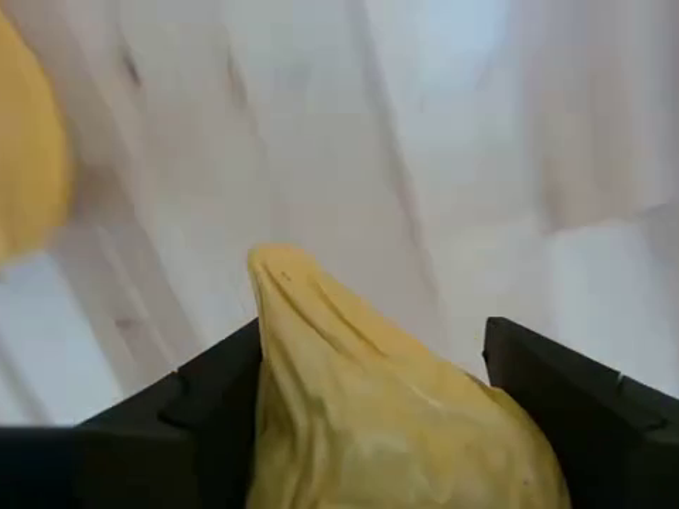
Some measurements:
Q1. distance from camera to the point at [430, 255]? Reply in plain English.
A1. Close to 6.5 inches.

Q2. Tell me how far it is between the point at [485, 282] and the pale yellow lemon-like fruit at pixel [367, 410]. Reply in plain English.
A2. About 4.1 inches, straight-line.

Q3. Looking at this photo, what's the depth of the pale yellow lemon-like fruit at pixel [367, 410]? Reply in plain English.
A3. It's roughly 3.1 inches from the lens.

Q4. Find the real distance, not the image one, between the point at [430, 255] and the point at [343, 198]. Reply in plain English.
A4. Roughly 1.5 inches.

